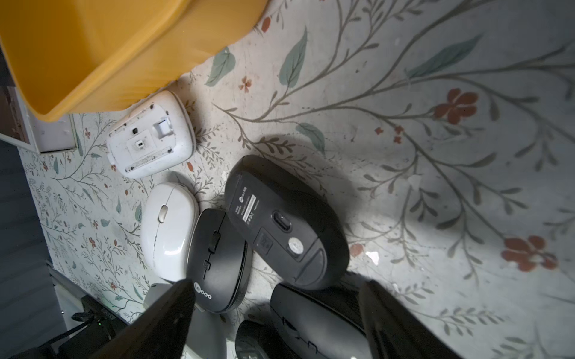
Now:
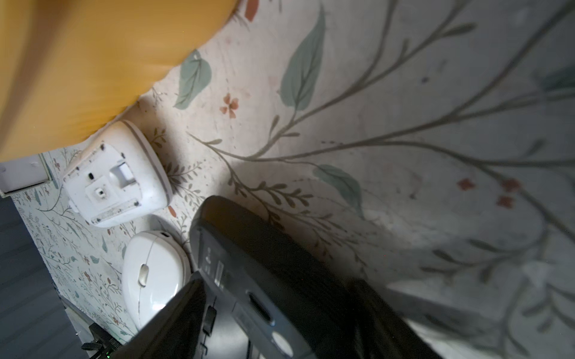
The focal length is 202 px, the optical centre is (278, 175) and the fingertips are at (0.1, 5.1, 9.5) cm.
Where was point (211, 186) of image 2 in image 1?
[225, 143]
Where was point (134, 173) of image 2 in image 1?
[172, 126]
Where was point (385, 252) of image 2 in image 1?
[337, 180]
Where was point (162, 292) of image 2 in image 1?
[174, 231]
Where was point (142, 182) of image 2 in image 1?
[177, 133]
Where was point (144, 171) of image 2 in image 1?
[180, 125]
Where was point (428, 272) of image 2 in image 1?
[361, 191]
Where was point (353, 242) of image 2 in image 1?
[318, 175]
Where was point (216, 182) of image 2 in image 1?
[229, 140]
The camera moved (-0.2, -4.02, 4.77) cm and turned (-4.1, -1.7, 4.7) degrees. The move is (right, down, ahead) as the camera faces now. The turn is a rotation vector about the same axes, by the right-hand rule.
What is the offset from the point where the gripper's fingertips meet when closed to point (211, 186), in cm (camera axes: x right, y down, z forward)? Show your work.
Match in image 1: (225, 143)
Lens distortion: small
With the camera's turn undone = (225, 143) rotated by (4.1, 1.7, -4.7) degrees = (228, 133)
Shift in y = 133 - 186 = -53 px
Pixels from centre = 133 - 175 = -42 px
Depth = (focal length × move down - pixels from centre × move ahead) / shift = (202 × (-4.02) - (-42) × 4.77) / (-53) = (-812.04 - (-200.34)) / (-53) = -611.7 / (-53) = 11.5 cm
Right of the camera = (x - centre x) × depth / focal length = (211 - 278) × 11.5 / 202 = -3.8 cm
Down from the camera = (y - centre y) × depth / focal length = (186 - 175) × 11.5 / 202 = 0.6 cm
Offset = (right, down, depth) - fingertips = (-3.8, 0.6, 11.5) - (0.1, 5.1, 9.5) = (-3.9, -4.5, 2.0) cm
Between the fingers? no
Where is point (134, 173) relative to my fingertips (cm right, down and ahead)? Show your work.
Match in image 1: (172, 126)
Lens distortion: small, but non-square pixels can throw off triangulation
Depth by eye ≈ 11.6 cm
Right of the camera = (x - centre x) × depth / focal length = (134 - 278) × 11.6 / 202 = -8.3 cm
Down from the camera = (y - centre y) × depth / focal length = (173 - 175) × 11.6 / 202 = -0.1 cm
Offset = (right, down, depth) - fingertips = (-8.3, -0.1, 11.6) - (0.1, 5.1, 9.5) = (-8.4, -5.2, 2.1) cm
Between the fingers? no
